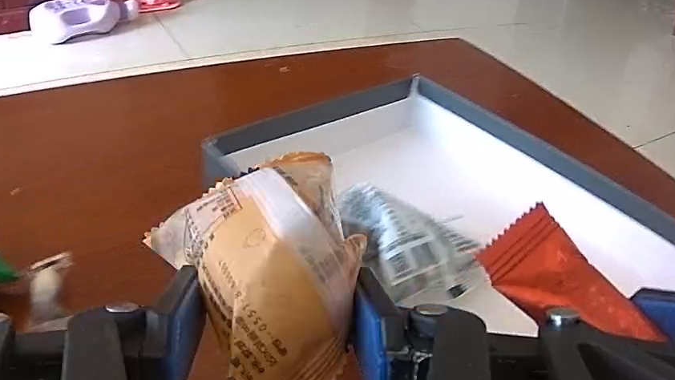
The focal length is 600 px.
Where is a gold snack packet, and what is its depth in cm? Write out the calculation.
Location: (268, 248)
Endpoints: (212, 329), (359, 261)
Apparent span = sqrt((359 - 212)^2 + (329 - 261)^2) = 162 px
Physical span: about 3.5 cm
Depth = focal length * physical span / apparent span = 600 * 3.5 / 162 = 13.0 cm
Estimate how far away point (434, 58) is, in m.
0.557
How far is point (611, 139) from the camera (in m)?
0.443
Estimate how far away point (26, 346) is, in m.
0.091
